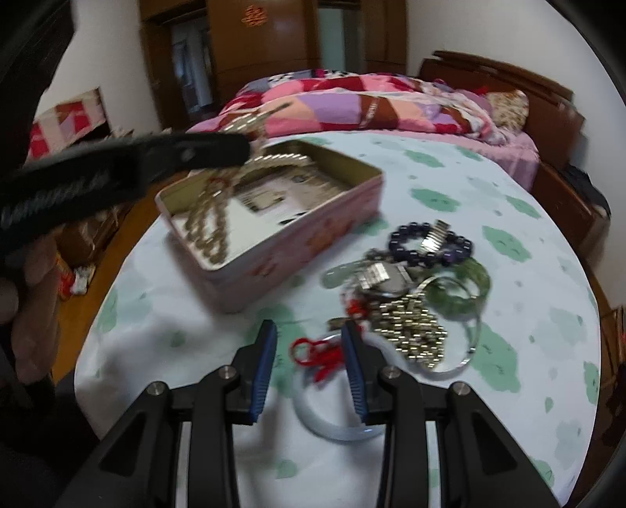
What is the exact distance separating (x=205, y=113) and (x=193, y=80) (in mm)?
903

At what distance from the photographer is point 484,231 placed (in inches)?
8.49

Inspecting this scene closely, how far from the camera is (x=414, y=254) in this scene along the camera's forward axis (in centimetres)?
17.5

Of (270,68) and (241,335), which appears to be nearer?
(241,335)

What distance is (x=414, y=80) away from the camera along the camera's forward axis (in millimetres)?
1092

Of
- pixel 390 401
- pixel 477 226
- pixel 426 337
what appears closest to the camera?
pixel 390 401

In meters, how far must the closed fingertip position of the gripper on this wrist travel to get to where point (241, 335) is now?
0.06

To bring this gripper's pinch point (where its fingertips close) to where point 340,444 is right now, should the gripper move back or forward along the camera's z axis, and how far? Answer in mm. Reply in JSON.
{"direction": "back", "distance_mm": 21}

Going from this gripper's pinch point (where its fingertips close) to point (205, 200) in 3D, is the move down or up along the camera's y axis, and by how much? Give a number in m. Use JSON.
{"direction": "up", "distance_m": 0.070}

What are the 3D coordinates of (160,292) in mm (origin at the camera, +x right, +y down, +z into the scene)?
(-126, 23, 181)

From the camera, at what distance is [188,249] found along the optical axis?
15.4 centimetres

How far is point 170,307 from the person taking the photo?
6.76 inches

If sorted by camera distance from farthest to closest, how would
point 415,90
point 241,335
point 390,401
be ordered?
point 415,90
point 241,335
point 390,401

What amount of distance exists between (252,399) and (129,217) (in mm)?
1894

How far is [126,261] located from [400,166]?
38.0 centimetres

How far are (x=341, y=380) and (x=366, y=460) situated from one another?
0.06 meters

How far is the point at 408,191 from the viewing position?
0.888ft

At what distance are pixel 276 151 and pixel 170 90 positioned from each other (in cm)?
378.1

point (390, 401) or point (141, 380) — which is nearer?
point (390, 401)

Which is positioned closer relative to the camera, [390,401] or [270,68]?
[390,401]

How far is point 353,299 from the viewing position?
0.560ft

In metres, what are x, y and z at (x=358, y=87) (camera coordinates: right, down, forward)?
(0.265, -0.903, 0.939)

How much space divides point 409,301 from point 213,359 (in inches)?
5.51

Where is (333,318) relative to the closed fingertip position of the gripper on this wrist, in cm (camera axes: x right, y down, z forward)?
(1.9, 0.0, 3.9)

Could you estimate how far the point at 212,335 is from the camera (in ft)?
0.52

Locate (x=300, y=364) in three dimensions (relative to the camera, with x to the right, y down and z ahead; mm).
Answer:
(-3, 59, 138)

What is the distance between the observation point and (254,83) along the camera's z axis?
145.2 centimetres
